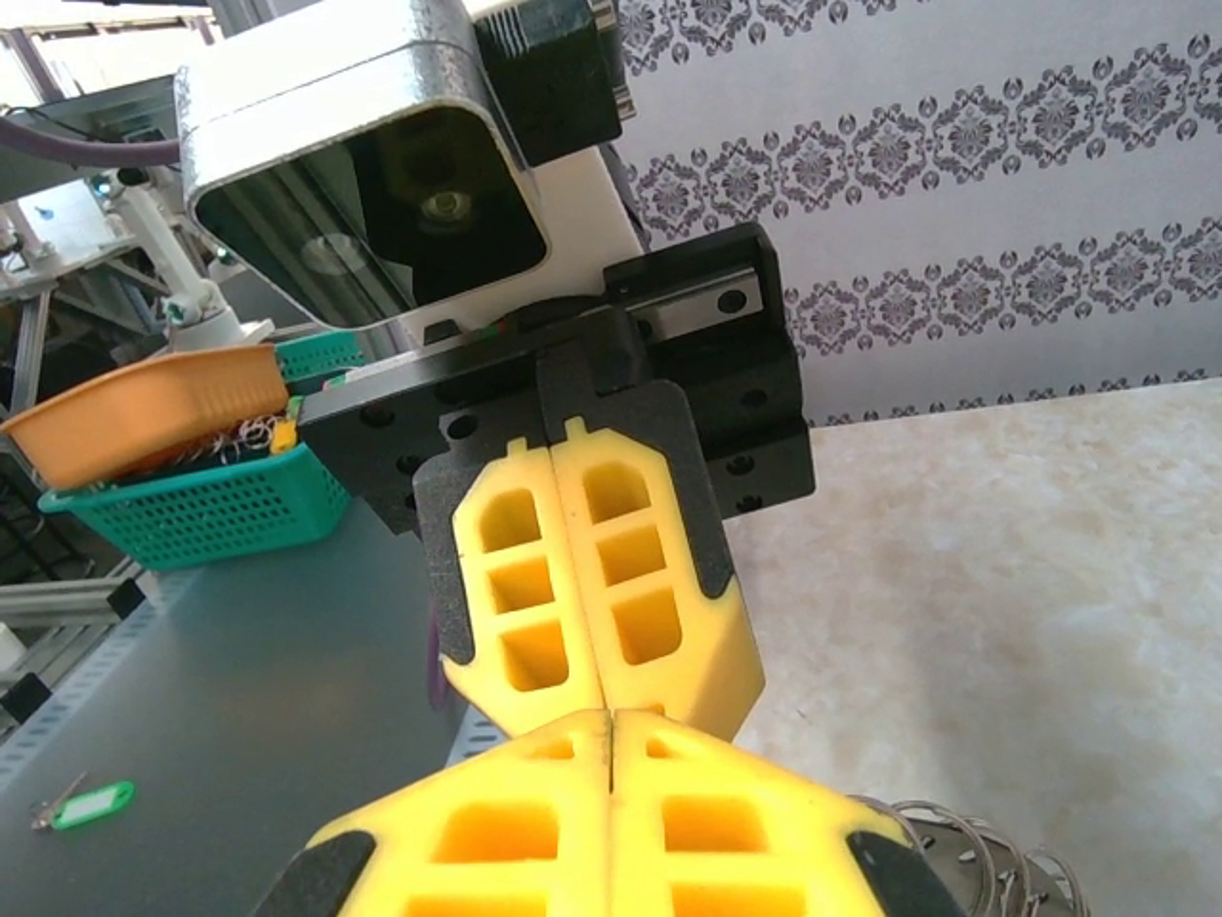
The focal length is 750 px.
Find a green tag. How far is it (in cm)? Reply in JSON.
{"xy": [96, 803], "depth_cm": 47.8}
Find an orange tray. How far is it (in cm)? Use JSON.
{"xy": [159, 405], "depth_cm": 61.5}
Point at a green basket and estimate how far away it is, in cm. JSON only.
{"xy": [277, 501], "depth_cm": 65.1}
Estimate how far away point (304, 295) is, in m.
0.122
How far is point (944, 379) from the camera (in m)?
0.688
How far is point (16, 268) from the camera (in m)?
3.426
